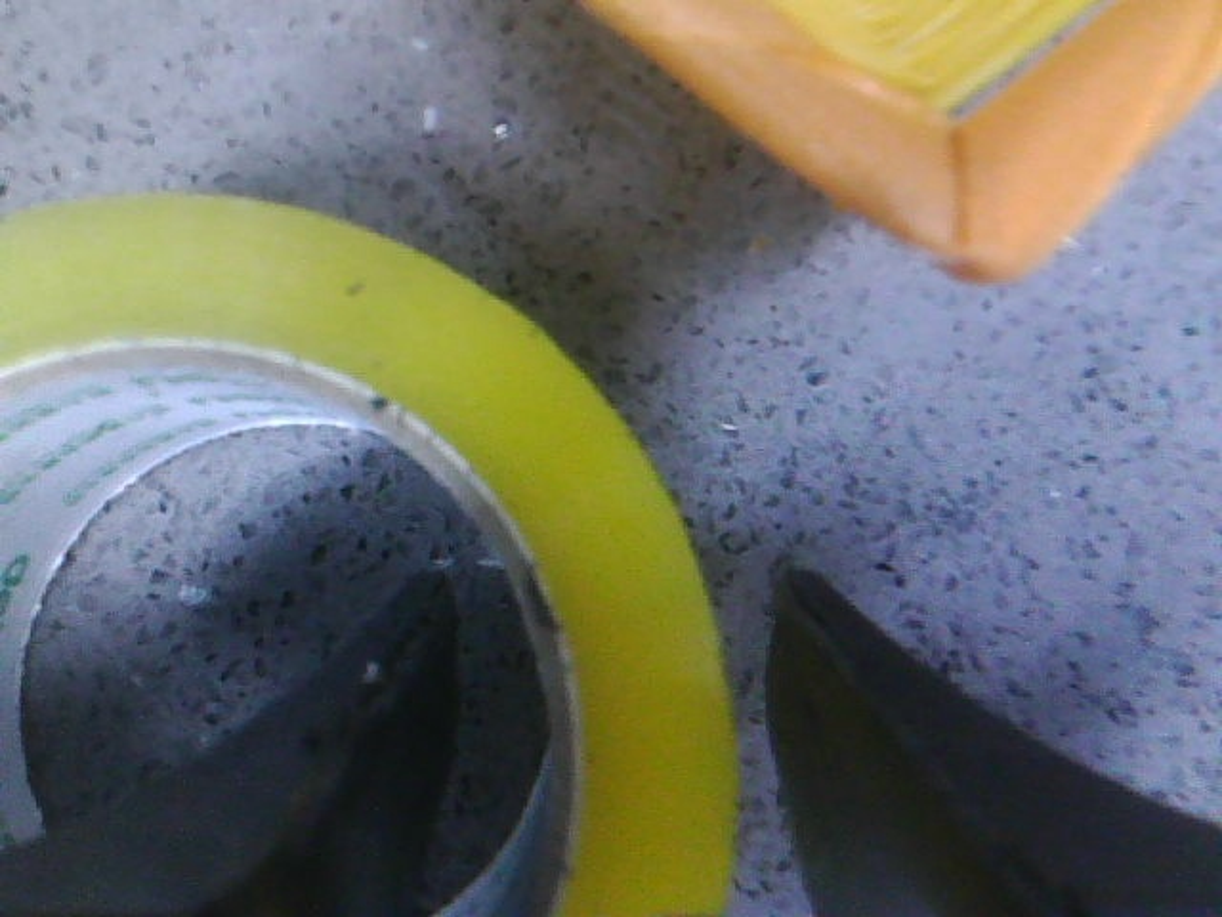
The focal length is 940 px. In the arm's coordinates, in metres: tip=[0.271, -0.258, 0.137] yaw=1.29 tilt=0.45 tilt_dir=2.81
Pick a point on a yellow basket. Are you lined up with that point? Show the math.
Yellow basket: at (833, 81)
Where the gripper would land: (608, 687)
Offset right in the image ≈ 0.014 m
Offset up in the image ≈ 0.057 m
Image right, in the arm's axes = (cos(yaw), sin(yaw)) = (cos(1.29), sin(1.29)) = (0.277, 0.961)
Image up, in the arm's axes = (-sin(yaw), cos(yaw)) = (-0.961, 0.277)
Move = offset right · image right + offset up · image up = 0.014 · (0.277, 0.961) + 0.057 · (-0.961, 0.277) = (-0.051, 0.029) m
Target = tip + move = (0.271, -0.258) + (-0.051, 0.029) = (0.220, -0.229) m
Length of the move = √((-0.051)² + 0.029²) = 0.059 m
Lined up (within 0.02 m)? 0.059 ≥ 0.02, so no
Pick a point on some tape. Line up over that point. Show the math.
Tape: at (260, 281)
Where the gripper would land: (608, 687)
Offset right in the image ≈ -0.036 m
Offset up in the image ≈ 0.043 m
Image right, in the arm's axes = (cos(yaw), sin(yaw)) = (cos(1.29), sin(1.29)) = (0.277, 0.961)
Image up, in the arm's axes = (-sin(yaw), cos(yaw)) = (-0.961, 0.277)
Move = offset right · image right + offset up · image up = -0.036 · (0.277, 0.961) + 0.043 · (-0.961, 0.277) = (-0.051, -0.023) m
Target = tip + move = (0.271, -0.258) + (-0.051, -0.023) = (0.220, -0.281) m
Length of the move = √((-0.051)² + (-0.023)²) = 0.056 m
Already lined up (within 0.02 m)? 0.056 ≥ 0.02, so no
